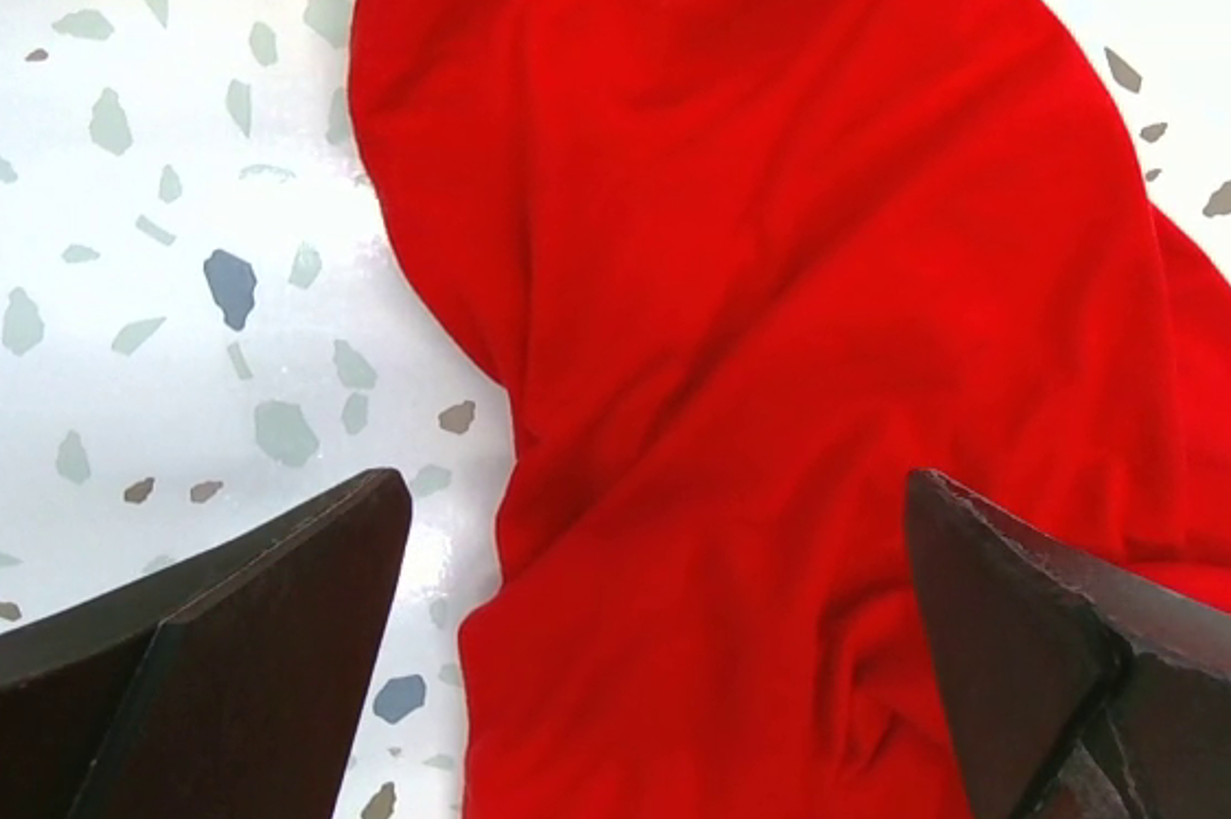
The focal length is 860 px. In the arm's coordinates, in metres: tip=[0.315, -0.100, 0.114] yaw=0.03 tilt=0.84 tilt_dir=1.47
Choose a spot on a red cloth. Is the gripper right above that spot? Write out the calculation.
Red cloth: pixel (752, 174)
Going straight down, the gripper lands at: (617, 431)
Offset right in the image: about 0.040 m
Offset up in the image: about 0.074 m
Image right, in the arm's axes = (cos(yaw), sin(yaw)) = (cos(0.03), sin(0.03)) = (1.000, 0.030)
Image up, in the arm's axes = (-sin(yaw), cos(yaw)) = (-0.030, 1.000)
Move = offset right * image right + offset up * image up = 0.040 * (1.000, 0.030) + 0.074 * (-0.030, 1.000) = (0.038, 0.075) m
New position = tip + move = (0.315, -0.100) + (0.038, 0.075) = (0.353, -0.025) m
Distance to move = sqrt(0.038^2 + 0.075^2) = 0.084 m
Lined up (within 0.02 m)? 0.084 >= 0.02, so no
